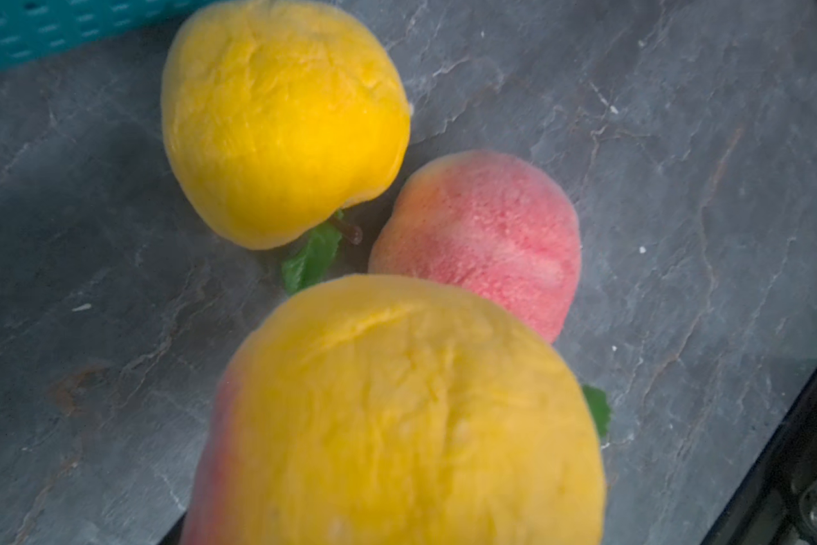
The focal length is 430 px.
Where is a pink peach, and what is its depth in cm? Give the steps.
Pixel: (482, 226)
Edges: (398, 198), (580, 267)
Apparent size = sqrt((580 - 398)^2 + (267 - 198)^2) = 195 px
Real size: about 6.6 cm
Depth = focal length * real size / apparent size = 430 * 6.6 / 195 = 14.6 cm
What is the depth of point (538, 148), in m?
0.230
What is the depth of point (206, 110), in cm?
11.4
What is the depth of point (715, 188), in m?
0.279
